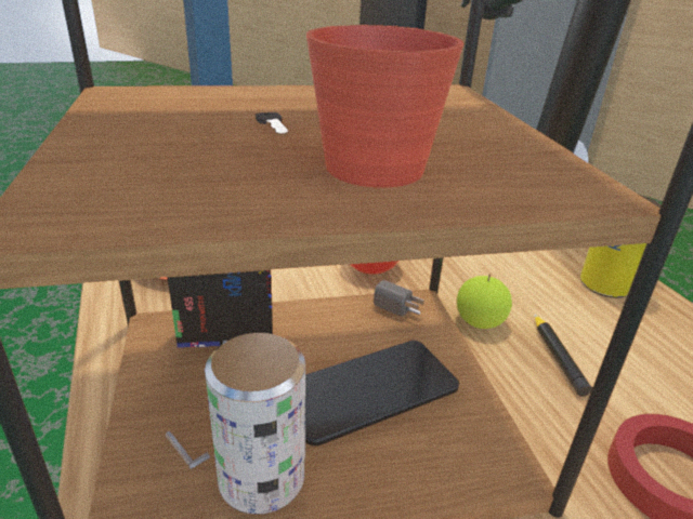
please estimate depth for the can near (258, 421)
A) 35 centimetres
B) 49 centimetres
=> A
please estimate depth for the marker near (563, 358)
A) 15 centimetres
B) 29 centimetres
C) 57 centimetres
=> C
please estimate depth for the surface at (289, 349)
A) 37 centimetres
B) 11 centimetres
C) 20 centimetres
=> A
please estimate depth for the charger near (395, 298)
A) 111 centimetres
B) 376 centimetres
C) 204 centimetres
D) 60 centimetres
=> D
